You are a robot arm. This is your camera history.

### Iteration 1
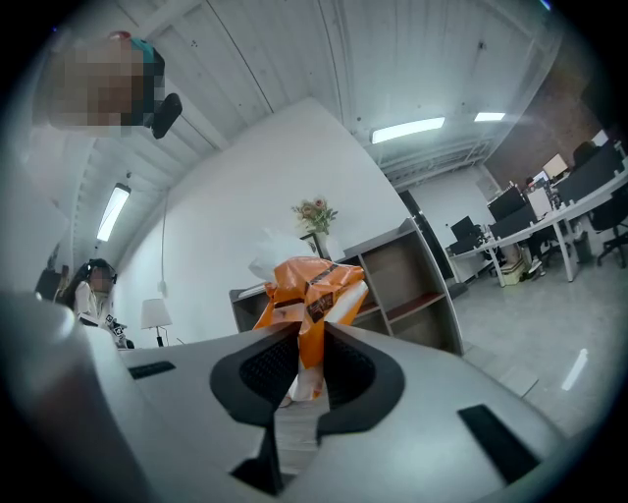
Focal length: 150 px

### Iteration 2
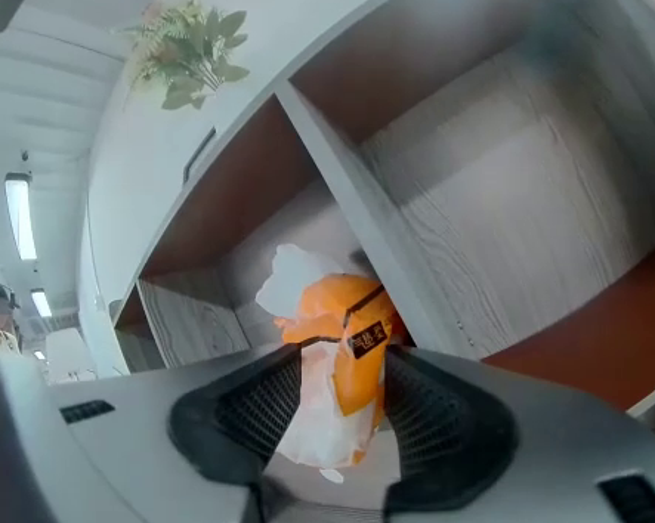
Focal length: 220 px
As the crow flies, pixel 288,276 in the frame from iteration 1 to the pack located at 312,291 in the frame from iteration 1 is 1.0 inches.
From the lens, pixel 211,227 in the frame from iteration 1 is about 37.5 inches away.
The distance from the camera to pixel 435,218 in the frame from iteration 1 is 115.4 inches.
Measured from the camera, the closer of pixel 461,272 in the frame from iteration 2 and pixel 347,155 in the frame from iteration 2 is pixel 347,155 in the frame from iteration 2.
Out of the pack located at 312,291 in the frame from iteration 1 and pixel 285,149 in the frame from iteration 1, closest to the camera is the pack located at 312,291 in the frame from iteration 1.
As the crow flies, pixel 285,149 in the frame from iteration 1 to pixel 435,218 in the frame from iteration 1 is 144.5 inches.
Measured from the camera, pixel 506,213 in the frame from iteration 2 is 6.7 inches away.
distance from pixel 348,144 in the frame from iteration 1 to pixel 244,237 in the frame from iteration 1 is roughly 34.7 inches
